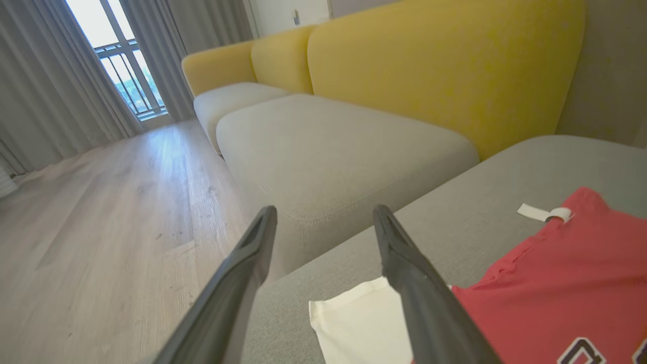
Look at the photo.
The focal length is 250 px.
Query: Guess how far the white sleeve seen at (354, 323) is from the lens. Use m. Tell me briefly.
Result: In camera coordinates, the white sleeve seen at (354, 323) has a depth of 0.254 m.
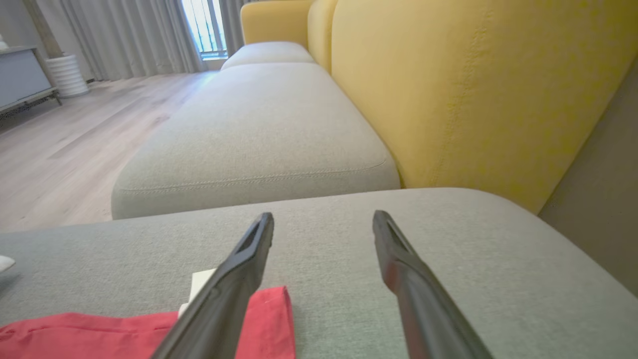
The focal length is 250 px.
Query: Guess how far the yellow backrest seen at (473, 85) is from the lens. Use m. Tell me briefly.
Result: In camera coordinates, the yellow backrest seen at (473, 85) has a depth of 0.346 m.
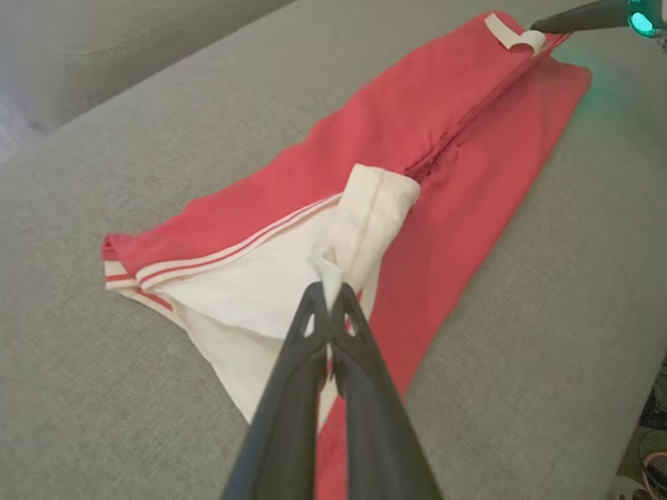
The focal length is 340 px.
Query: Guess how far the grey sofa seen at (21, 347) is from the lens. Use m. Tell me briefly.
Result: In camera coordinates, the grey sofa seen at (21, 347) has a depth of 0.186 m.
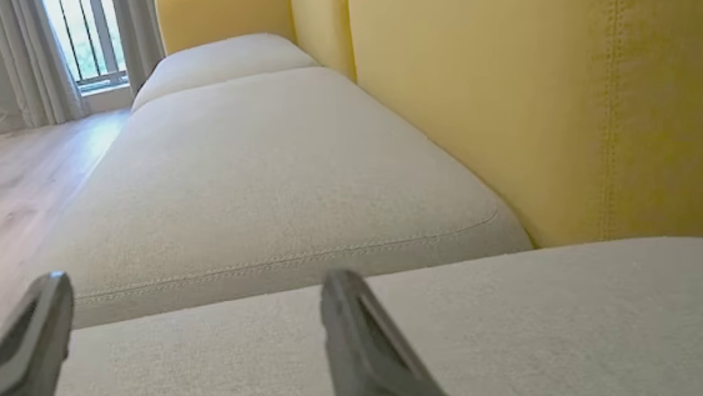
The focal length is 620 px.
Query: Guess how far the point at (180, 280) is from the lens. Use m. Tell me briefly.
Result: In camera coordinates, the point at (180, 280) has a depth of 0.598 m.
